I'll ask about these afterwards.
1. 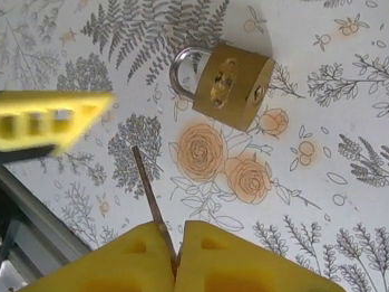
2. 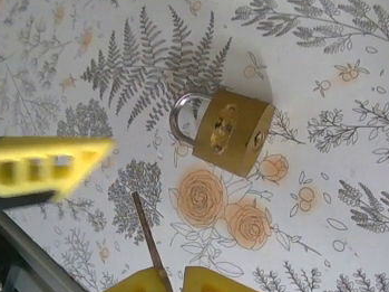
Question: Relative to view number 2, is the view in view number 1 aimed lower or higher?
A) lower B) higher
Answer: A

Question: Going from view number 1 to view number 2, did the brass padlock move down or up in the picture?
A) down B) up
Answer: A

